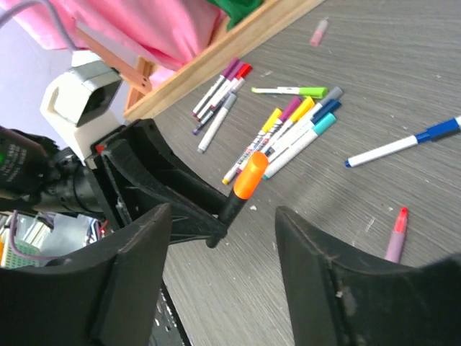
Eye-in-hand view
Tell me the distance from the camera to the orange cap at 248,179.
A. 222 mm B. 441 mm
A. 222 mm
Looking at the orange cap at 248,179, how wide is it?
15 mm
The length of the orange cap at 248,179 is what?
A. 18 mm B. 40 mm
B. 40 mm
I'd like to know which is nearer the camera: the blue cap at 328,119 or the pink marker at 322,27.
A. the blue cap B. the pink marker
A. the blue cap
